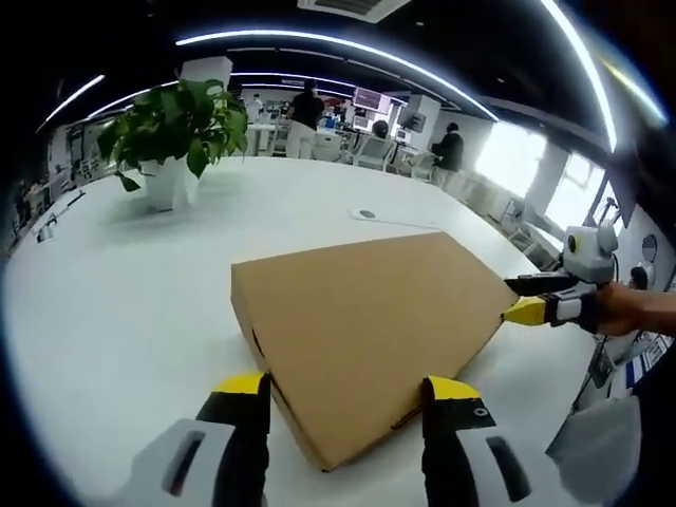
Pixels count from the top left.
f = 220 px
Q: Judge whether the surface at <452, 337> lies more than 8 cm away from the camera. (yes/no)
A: Yes.
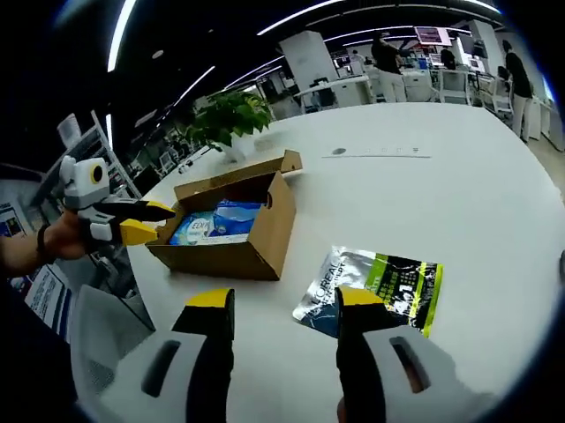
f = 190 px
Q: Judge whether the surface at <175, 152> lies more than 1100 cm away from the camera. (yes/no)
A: No.
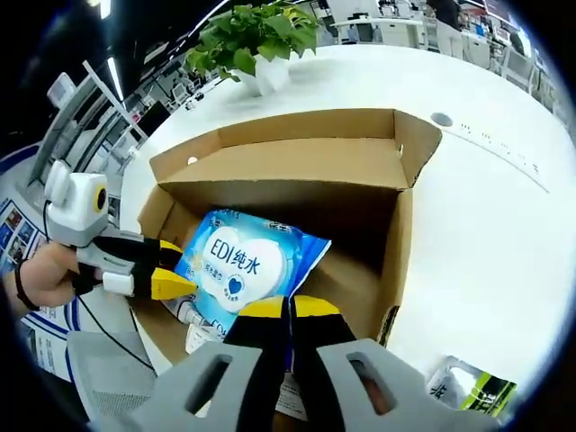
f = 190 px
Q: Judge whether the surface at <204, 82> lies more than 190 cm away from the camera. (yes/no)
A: Yes.
